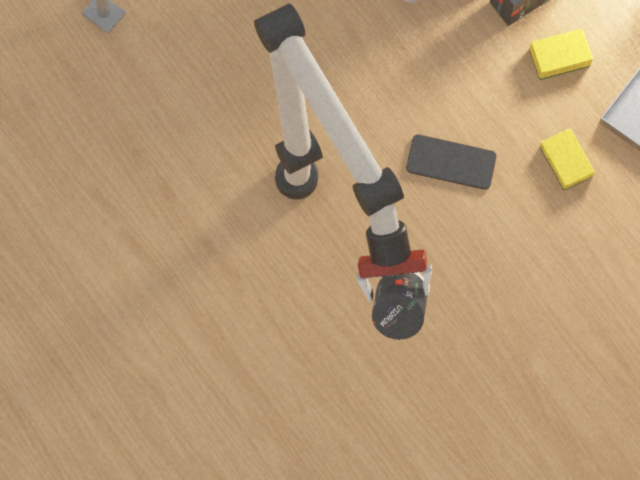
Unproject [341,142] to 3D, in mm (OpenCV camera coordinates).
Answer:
(36, -162, 4096)

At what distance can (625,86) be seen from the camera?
15.205 ft

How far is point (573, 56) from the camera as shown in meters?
4.638

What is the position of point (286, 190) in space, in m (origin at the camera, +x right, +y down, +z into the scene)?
(-0.062, -0.091, 4.538)

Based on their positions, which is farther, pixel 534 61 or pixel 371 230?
pixel 534 61

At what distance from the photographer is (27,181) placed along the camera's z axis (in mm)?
4560

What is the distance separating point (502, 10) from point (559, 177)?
34.4 centimetres

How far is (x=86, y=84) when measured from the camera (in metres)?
4.622

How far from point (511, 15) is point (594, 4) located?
18.1cm

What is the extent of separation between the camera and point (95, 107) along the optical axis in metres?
4.609

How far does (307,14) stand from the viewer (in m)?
4.682

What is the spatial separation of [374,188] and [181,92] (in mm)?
659

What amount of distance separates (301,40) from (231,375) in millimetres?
701

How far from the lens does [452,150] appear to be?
4.600 m

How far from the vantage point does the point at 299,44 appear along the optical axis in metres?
4.075

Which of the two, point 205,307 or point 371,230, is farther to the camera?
point 205,307

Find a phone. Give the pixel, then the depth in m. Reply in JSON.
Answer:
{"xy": [451, 161], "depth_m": 4.594}
